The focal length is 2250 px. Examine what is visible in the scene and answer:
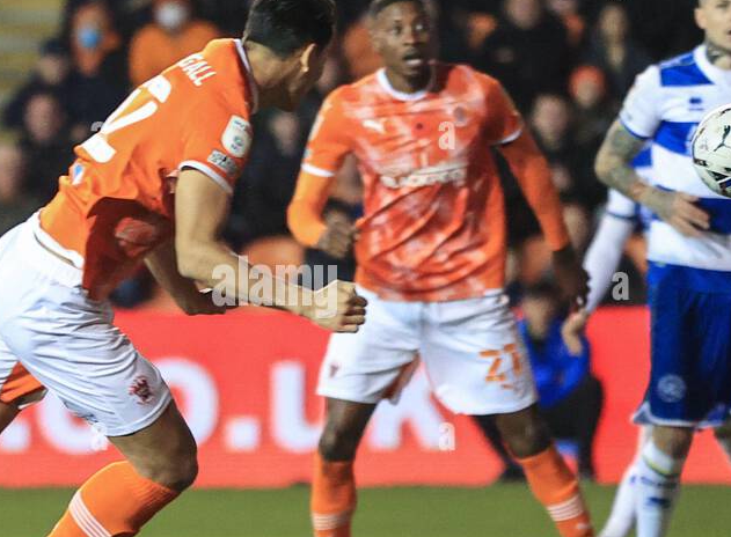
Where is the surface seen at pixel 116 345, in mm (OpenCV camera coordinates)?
(-706, 218, 6356)

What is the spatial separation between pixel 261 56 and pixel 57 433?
707 centimetres

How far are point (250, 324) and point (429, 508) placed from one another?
1.64 m

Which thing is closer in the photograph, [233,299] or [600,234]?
[233,299]

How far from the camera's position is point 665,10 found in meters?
14.5

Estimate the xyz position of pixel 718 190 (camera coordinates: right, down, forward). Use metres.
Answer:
(1.26, -0.28, 8.09)

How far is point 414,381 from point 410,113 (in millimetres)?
4612

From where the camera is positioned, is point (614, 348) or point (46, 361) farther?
point (614, 348)

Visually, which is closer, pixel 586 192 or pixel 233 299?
pixel 233 299

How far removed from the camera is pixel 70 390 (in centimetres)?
632

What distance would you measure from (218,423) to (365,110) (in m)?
4.97

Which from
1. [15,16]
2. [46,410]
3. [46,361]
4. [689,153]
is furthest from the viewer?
[15,16]

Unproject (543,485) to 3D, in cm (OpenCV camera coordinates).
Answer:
(66, 81, 839)

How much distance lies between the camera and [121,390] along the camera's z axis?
6.31 metres

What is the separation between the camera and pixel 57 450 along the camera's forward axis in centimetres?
1314

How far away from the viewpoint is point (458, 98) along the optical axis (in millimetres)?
8334

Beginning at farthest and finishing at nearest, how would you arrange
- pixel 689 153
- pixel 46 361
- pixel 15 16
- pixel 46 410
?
pixel 15 16, pixel 46 410, pixel 689 153, pixel 46 361

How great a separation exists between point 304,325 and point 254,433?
730mm

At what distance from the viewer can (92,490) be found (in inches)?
252

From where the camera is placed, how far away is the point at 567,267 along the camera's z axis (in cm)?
846

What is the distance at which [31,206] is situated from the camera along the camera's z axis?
47.1 ft

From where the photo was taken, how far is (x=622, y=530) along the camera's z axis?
9622 mm

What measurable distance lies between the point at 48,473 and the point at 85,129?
268 cm
